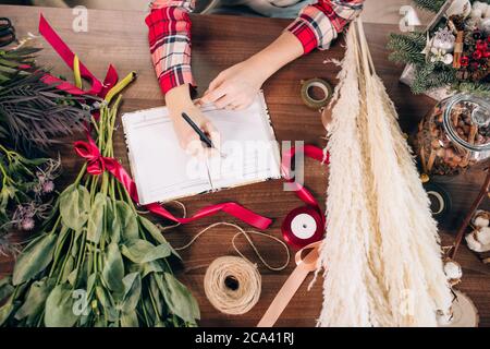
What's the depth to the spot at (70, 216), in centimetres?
It's roughly 115.8 centimetres from the lens.
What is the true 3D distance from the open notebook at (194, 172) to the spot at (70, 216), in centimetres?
About 24.8 centimetres.
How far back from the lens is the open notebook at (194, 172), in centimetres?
Somewhere near 125.8 centimetres.
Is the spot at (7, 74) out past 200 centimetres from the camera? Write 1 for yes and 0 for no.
0
